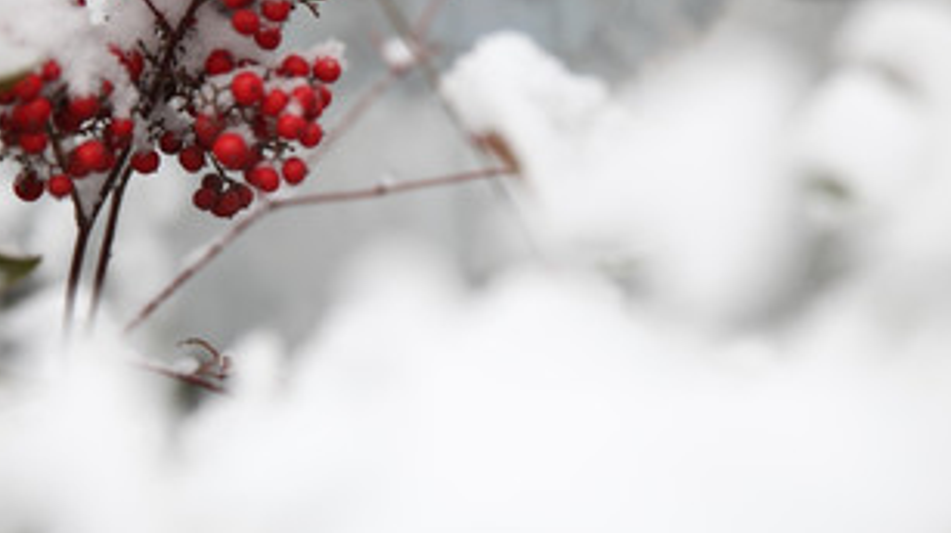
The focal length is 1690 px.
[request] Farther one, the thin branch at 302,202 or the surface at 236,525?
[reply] The thin branch at 302,202.
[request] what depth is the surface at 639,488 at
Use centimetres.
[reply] About 26.7 cm.
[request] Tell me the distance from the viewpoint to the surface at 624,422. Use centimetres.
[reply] About 27.7 cm.
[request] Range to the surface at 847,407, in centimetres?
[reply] About 26.5 cm.
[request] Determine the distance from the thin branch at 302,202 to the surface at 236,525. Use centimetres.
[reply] About 14.6 cm.
